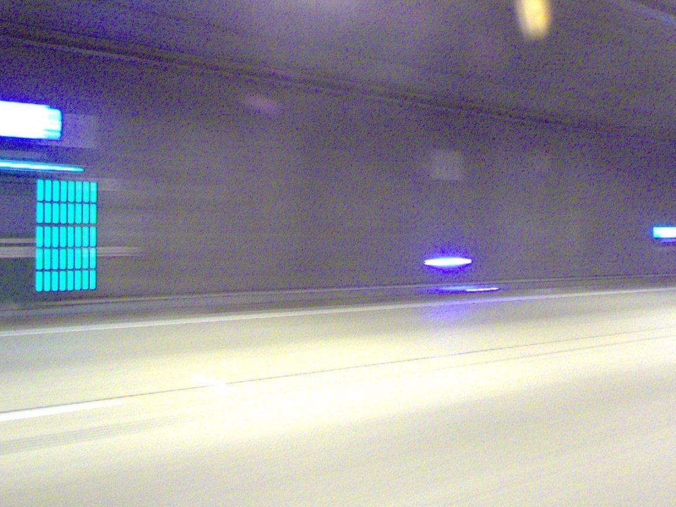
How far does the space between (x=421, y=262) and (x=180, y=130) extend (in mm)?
6673

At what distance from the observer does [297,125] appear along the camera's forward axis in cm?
1239

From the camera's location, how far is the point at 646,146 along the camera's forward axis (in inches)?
818

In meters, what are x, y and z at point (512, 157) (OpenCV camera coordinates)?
(4.53, -2.45, 16.68)

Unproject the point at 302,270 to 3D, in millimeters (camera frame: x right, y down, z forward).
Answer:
(-764, 326, 12503)

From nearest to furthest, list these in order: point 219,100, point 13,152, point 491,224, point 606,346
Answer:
point 606,346 → point 13,152 → point 219,100 → point 491,224

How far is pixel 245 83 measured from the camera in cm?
1161

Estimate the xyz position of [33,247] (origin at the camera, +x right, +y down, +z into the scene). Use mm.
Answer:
(-4966, -83, 9267)

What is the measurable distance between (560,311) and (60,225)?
28.5 ft

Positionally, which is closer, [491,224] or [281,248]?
[281,248]

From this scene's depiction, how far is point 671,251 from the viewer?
21479 millimetres

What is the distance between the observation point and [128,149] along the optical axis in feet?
33.2

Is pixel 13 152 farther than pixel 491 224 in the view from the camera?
No

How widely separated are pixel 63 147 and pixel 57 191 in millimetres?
713

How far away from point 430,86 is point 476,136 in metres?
2.18

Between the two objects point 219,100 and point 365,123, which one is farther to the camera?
point 365,123

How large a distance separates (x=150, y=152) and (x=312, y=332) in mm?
4598

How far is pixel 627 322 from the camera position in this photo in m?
10.2

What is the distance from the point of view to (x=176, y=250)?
35.1 ft

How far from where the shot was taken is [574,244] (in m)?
18.4

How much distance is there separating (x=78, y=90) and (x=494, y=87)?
9.81 meters

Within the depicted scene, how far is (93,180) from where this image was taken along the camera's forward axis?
9724 mm

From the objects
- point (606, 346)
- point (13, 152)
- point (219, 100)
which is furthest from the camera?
point (219, 100)
